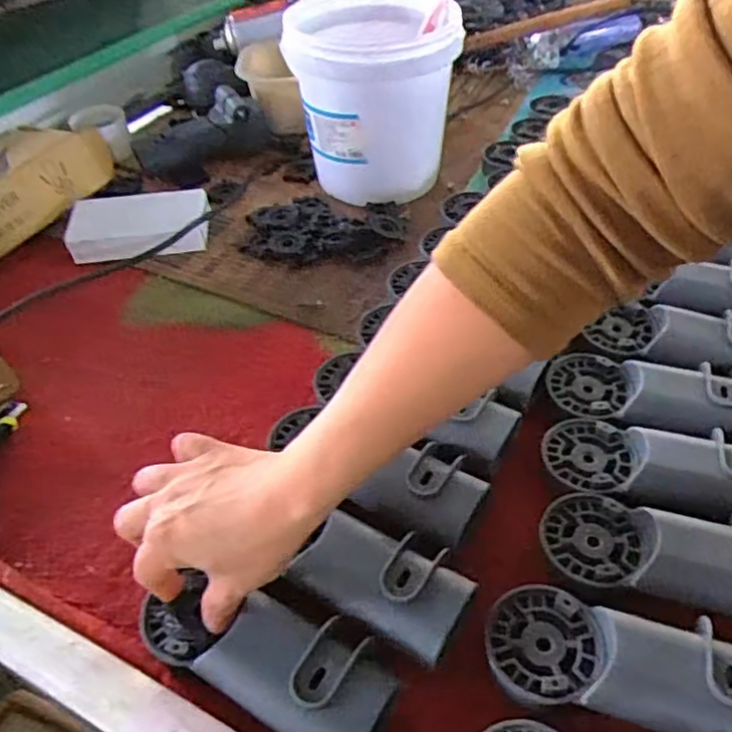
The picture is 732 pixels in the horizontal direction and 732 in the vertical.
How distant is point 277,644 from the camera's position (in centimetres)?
35.5

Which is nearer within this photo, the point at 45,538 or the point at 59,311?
the point at 45,538

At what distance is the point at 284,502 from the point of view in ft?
1.05

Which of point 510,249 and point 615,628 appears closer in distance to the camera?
point 510,249

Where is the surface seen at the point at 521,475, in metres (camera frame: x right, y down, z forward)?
(0.115, 0.081, 0.472)

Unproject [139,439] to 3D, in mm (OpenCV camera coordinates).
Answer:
(-181, 59, 519)

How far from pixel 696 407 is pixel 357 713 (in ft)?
1.03

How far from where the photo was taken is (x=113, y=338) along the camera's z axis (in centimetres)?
58.7

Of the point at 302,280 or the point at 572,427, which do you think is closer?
the point at 572,427

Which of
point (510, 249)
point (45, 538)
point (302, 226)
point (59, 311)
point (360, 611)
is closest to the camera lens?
point (510, 249)

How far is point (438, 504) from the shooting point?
410 millimetres

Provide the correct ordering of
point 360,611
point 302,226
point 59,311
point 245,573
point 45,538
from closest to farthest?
point 245,573
point 360,611
point 45,538
point 59,311
point 302,226

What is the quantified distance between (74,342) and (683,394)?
1.668ft

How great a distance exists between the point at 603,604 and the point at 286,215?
19.27 inches

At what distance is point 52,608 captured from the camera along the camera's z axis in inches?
15.79

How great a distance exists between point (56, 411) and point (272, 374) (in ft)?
0.58

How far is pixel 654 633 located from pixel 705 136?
0.862 ft

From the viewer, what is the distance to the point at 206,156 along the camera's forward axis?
2.612ft

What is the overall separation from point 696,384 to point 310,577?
1.023 ft

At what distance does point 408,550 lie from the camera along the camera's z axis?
1.273ft

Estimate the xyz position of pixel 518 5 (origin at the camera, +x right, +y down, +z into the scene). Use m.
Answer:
(0.267, -0.631, 1.129)

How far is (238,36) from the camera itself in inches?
33.93

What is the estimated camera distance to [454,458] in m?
0.43
